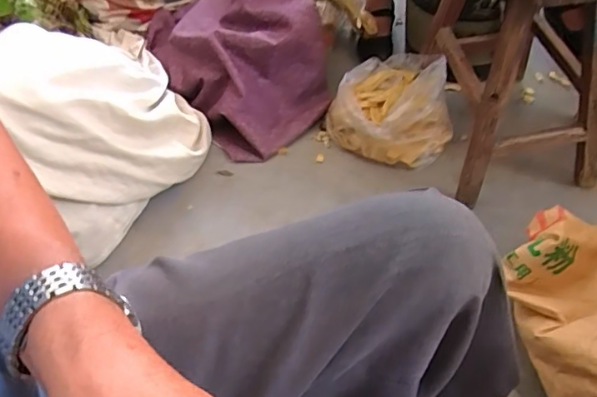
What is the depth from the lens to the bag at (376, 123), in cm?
108.2
